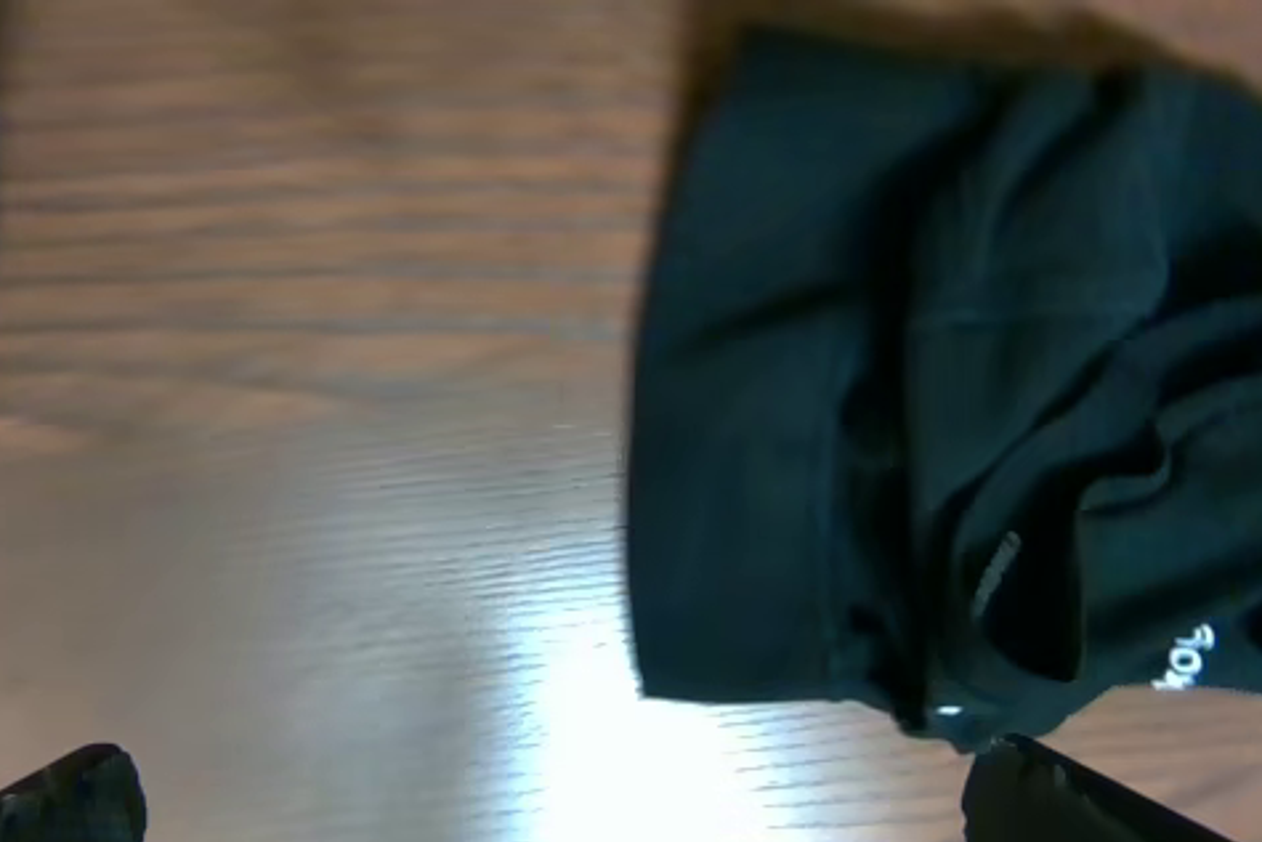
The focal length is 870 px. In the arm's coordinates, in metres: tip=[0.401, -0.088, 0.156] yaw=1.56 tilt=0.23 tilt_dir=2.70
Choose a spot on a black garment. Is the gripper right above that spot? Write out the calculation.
Black garment: at (1013, 468)
Spot straight below the gripper: (497, 453)
Error right in the image ~ 0.132 m
Error up in the image ~ 0.005 m
Image right, in the arm's axes = (cos(yaw), sin(yaw)) = (cos(1.56), sin(1.56)) = (0.011, 1.000)
Image up, in the arm's axes = (-sin(yaw), cos(yaw)) = (-1.000, 0.011)
Move = error right * image right + error up * image up = 0.132 * (0.011, 1.000) + 0.005 * (-1.000, 0.011) = (-0.004, 0.132) m
New position = tip + move = (0.401, -0.088) + (-0.004, 0.132) = (0.397, 0.044) m
Distance to move = sqrt((-0.004)**2 + 0.132**2) = 0.132 m
Lined up (within 0.02 m)? 0.132 >= 0.02, so no
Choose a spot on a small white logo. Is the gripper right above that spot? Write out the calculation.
Small white logo: at (1191, 649)
Spot straight below the gripper: (497, 453)
Error right in the image ~ 0.217 m
Error up in the image ~ -0.059 m
Image right, in the arm's axes = (cos(yaw), sin(yaw)) = (cos(1.56), sin(1.56)) = (0.011, 1.000)
Image up, in the arm's axes = (-sin(yaw), cos(yaw)) = (-1.000, 0.011)
Move = error right * image right + error up * image up = 0.217 * (0.011, 1.000) + (-0.059) * (-1.000, 0.011) = (0.061, 0.216) m
New position = tip + move = (0.401, -0.088) + (0.061, 0.216) = (0.462, 0.128) m
Distance to move = sqrt(0.061**2 + 0.216**2) = 0.224 m
Lined up (within 0.02 m)? 0.224 >= 0.02, so no
